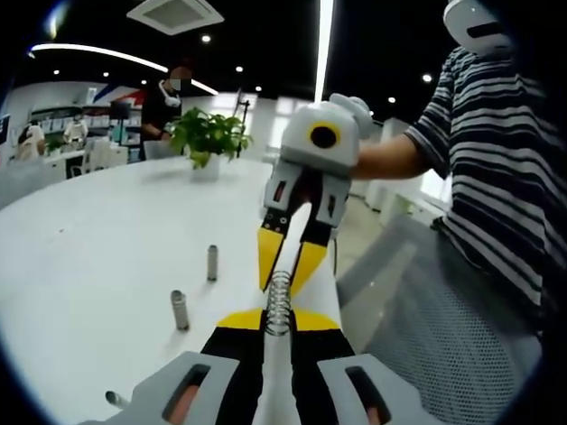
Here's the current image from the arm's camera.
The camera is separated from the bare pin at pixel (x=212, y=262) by 0.244 m.
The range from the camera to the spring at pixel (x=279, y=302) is 0.112 m.
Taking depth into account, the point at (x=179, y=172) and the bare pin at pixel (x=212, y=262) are 0.802 m apart.
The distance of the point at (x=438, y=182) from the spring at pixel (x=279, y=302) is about 4.135 m.
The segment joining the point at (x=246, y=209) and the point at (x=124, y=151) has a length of 3.095 m.
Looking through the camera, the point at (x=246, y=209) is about 0.555 m away.
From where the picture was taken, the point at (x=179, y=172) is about 0.859 m away.
